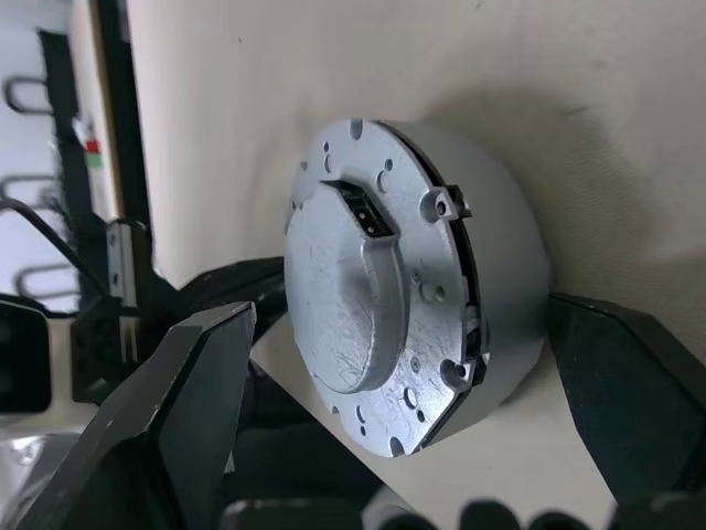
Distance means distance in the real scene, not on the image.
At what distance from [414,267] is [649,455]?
52 millimetres

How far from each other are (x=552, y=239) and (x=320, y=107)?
0.378ft

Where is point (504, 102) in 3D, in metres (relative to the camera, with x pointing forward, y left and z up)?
(0.110, -0.039, 0.042)

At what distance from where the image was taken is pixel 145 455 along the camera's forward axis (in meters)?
0.06

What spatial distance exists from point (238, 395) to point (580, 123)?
9.5 centimetres

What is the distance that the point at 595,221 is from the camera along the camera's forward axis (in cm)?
9.7

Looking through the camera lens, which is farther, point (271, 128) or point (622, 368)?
point (271, 128)

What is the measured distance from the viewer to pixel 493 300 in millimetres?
88

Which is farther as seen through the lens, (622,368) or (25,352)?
(25,352)

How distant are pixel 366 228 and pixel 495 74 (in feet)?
0.18

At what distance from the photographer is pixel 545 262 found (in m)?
0.10

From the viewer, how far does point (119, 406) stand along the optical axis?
0.199 feet

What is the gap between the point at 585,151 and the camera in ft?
0.32

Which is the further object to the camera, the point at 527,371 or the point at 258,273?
the point at 258,273

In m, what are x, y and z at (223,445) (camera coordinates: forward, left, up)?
(0.079, 0.023, -0.033)

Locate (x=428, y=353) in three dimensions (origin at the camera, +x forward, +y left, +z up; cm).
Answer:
(9.4, -1.7, -1.9)

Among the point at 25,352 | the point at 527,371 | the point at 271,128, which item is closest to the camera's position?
the point at 527,371

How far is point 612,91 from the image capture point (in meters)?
0.09

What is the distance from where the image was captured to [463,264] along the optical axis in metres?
0.09

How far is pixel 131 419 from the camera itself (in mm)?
58

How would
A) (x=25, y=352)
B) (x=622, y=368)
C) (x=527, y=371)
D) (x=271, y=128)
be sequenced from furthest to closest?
(x=271, y=128)
(x=25, y=352)
(x=527, y=371)
(x=622, y=368)

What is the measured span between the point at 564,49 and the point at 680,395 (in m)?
0.07
